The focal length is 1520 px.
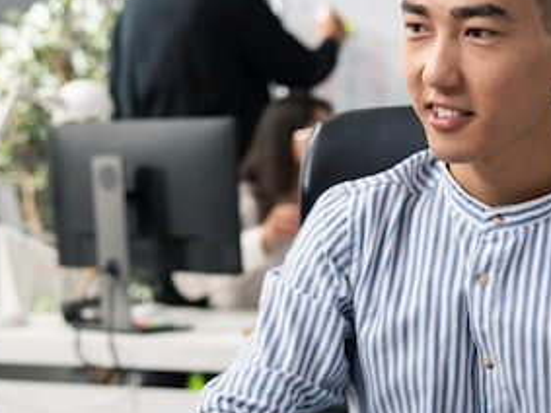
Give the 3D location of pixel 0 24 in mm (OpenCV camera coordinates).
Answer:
(-916, -608, 5116)

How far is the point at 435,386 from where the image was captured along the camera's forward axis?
150cm

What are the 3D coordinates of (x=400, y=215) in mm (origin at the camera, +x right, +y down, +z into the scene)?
(129, 9, 1568)

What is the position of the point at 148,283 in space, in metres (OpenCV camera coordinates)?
(-0.31, 0.19, 3.77)

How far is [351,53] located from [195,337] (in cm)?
242

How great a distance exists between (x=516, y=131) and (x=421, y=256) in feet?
0.54

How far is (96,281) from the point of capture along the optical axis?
11.3 feet

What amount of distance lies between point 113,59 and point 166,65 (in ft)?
0.86

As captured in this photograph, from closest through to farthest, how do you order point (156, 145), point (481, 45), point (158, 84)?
point (481, 45)
point (156, 145)
point (158, 84)

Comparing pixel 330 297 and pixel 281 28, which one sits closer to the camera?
pixel 330 297

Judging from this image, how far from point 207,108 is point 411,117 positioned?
2.69 m

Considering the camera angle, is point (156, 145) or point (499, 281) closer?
point (499, 281)

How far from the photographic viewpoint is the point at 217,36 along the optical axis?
432 cm

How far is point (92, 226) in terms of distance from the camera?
3223 millimetres

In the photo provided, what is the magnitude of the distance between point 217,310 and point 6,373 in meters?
0.94

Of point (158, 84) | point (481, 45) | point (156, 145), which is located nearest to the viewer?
point (481, 45)

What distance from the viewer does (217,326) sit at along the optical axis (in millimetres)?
3253

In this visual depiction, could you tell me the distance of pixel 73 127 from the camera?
323cm

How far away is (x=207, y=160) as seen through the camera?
3.04 meters

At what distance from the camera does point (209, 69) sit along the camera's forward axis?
4314 mm

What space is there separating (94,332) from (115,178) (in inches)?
12.8

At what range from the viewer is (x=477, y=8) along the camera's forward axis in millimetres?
1461

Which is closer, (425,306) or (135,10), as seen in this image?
(425,306)
